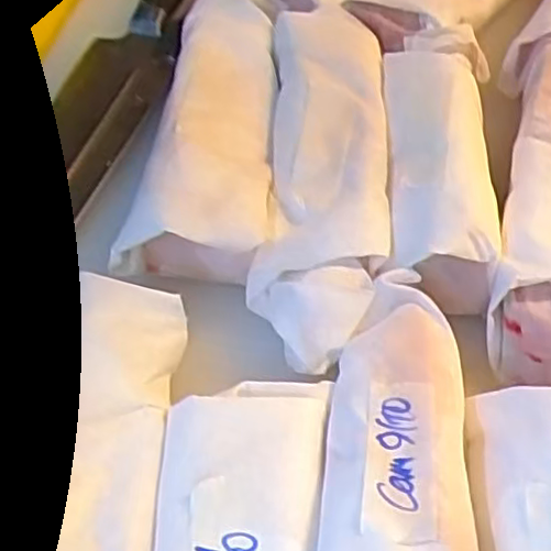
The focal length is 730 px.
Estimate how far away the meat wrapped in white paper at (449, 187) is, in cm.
34.8
